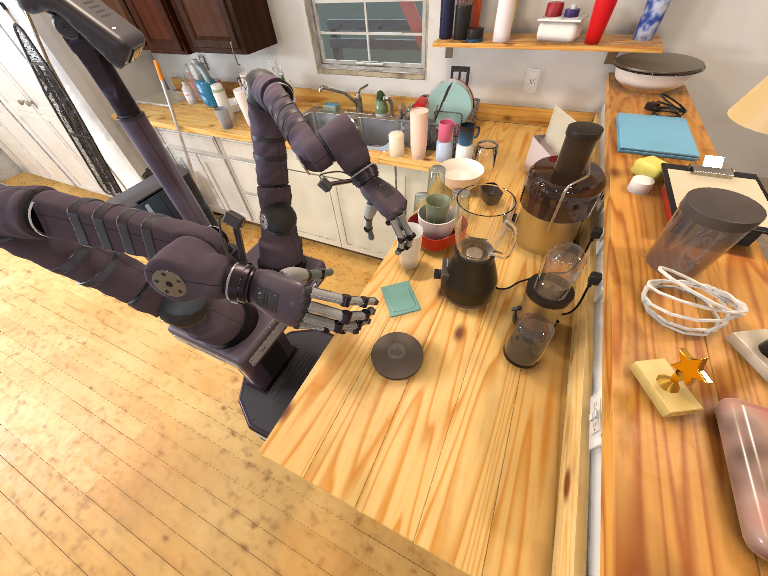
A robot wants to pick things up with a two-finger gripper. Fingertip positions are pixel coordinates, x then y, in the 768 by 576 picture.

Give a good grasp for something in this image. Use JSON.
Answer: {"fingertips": [[677, 348], [700, 392]]}

